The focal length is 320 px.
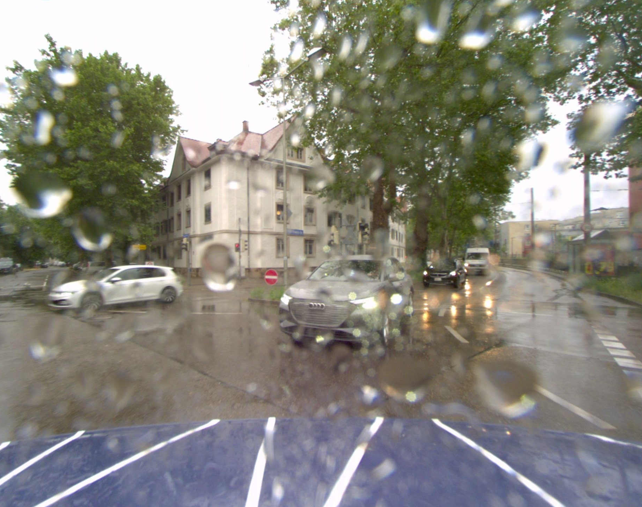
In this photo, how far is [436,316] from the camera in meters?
9.54

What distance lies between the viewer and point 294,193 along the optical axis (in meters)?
28.7

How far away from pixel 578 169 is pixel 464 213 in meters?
23.3

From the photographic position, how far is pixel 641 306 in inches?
482

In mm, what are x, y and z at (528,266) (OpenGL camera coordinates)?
(26240, -1739, -46148)

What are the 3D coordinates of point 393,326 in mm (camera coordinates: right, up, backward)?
(1278, -1374, -6233)

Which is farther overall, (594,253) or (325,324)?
(594,253)

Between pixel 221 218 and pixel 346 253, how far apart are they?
14.9 m

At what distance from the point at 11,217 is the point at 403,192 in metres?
86.6

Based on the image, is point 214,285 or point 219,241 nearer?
point 214,285

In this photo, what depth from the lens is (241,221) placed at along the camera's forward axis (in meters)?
25.1

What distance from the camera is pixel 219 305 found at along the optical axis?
24.9 meters

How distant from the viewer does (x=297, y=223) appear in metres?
28.8

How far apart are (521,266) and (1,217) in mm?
101426

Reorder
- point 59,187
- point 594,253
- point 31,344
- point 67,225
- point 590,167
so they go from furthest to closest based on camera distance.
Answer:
point 67,225, point 59,187, point 594,253, point 590,167, point 31,344

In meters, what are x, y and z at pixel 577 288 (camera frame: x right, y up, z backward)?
(12.88, -1.82, -18.64)

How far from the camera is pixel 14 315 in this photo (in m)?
9.04

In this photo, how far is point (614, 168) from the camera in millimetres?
16711

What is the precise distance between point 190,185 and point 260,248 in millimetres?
10014

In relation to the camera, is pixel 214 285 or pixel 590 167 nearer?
pixel 590 167

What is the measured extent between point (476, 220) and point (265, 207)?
24046mm

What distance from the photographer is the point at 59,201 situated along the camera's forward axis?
1142 inches

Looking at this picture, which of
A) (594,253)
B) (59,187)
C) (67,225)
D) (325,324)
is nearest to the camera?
(325,324)
